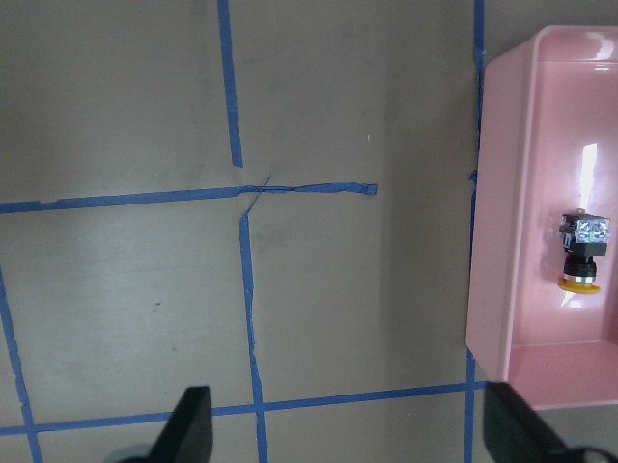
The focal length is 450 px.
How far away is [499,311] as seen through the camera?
15.68 inches

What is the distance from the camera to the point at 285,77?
1.367ft

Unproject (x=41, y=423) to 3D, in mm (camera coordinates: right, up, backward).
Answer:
(-285, -202, -472)

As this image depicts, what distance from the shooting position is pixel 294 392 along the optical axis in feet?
1.593

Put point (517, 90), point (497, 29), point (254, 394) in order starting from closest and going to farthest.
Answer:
point (517, 90) < point (497, 29) < point (254, 394)

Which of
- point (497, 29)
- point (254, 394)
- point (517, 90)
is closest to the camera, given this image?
point (517, 90)

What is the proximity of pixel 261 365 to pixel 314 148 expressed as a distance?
234 mm

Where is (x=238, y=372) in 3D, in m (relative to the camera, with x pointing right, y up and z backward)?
(-0.076, -0.148, -0.476)

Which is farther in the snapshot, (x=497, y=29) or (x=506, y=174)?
(x=497, y=29)

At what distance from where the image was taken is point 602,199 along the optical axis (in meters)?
0.463

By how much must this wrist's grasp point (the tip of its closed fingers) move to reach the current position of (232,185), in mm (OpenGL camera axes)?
(-88, 104, -274)

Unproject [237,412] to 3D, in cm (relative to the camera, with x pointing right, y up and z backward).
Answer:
(-7.9, -19.4, -48.6)

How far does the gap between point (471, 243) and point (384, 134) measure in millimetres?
146

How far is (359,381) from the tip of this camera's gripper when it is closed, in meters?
0.347

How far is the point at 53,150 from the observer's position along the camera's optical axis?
1.363ft

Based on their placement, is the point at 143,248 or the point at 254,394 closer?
the point at 143,248

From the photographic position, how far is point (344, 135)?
43.2 centimetres

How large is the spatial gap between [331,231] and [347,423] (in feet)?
0.724

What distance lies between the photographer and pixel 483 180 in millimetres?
434

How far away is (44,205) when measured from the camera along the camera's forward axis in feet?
1.396

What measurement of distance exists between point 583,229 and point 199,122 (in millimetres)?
386

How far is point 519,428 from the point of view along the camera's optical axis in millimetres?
120

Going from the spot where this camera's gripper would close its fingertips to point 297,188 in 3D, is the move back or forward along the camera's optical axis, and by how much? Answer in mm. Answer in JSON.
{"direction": "forward", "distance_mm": 279}

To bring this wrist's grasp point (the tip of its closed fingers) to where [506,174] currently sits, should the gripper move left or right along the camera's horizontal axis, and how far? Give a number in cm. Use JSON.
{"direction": "right", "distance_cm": 15.6}

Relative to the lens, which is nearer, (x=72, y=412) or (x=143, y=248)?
(x=143, y=248)

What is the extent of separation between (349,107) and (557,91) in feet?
0.673

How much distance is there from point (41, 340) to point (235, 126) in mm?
292
